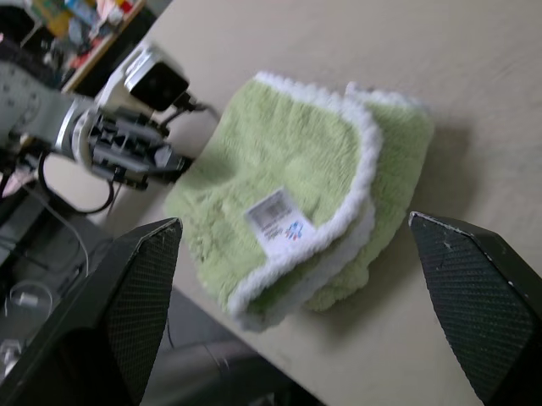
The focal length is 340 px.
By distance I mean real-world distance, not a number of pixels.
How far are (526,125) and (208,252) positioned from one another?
17.7cm

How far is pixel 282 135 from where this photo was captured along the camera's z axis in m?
0.21

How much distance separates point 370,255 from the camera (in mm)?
162

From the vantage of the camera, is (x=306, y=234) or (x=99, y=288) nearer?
(x=99, y=288)

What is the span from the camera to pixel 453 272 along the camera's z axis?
80mm

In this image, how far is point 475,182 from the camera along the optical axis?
166 mm

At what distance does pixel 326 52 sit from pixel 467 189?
0.19 metres

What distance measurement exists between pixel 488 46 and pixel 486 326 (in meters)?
0.20

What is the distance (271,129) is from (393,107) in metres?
0.08

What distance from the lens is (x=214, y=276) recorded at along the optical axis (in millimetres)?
172

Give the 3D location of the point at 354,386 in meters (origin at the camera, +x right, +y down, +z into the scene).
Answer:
(0.040, 0.084, 0.152)

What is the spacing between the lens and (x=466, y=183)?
0.17 metres

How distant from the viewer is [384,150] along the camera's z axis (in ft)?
0.55

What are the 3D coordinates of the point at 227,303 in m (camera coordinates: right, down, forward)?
(-0.018, 0.047, 0.157)

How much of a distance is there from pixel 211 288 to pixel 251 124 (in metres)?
0.12

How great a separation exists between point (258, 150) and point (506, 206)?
0.463 ft

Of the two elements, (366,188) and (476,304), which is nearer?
(476,304)

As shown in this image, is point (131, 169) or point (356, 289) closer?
point (356, 289)

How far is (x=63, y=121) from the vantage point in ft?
0.98

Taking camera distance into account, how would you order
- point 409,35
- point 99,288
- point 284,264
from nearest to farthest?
1. point 99,288
2. point 284,264
3. point 409,35

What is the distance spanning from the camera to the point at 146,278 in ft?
0.24

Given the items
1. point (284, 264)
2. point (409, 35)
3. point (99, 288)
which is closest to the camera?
point (99, 288)

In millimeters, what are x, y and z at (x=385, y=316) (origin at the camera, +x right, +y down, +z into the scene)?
(57, 54, 159)
